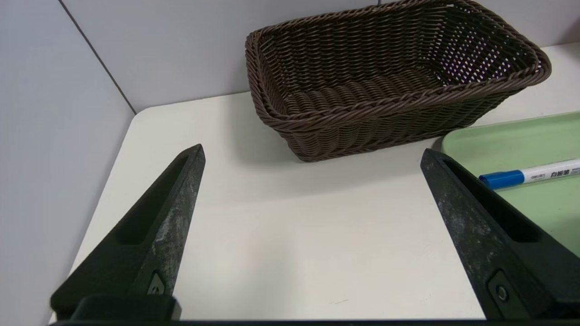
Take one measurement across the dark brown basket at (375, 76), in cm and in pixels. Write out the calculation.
Real size ≈ 29.6 cm
Opposite edges: (253, 99), (538, 47)
Apparent size = √((538 − 253)² + (99 − 47)²) = 290 px
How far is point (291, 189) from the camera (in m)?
0.342
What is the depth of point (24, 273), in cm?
26.5
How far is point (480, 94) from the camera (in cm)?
27.1
